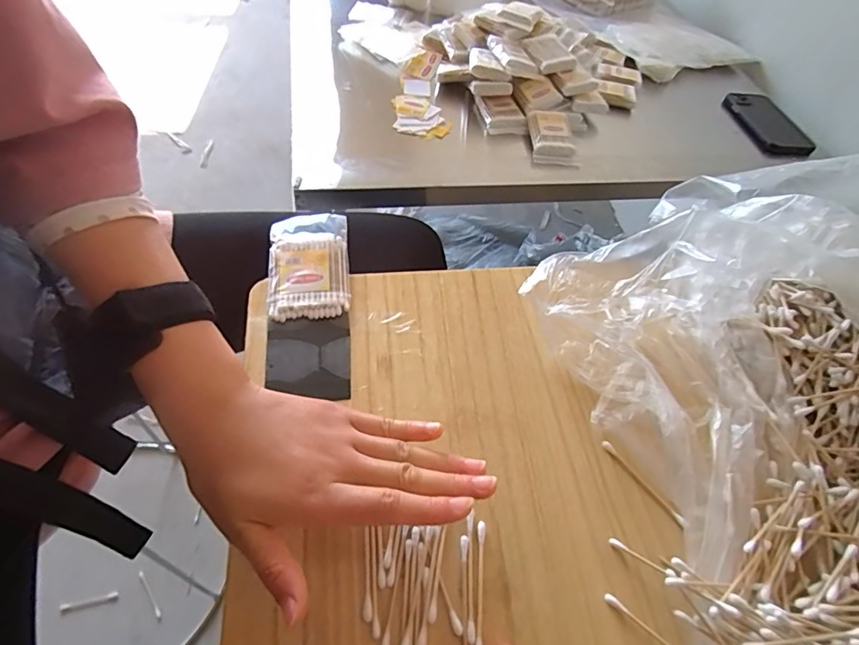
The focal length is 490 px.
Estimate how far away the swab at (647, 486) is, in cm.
33.4
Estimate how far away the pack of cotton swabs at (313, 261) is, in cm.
41.0
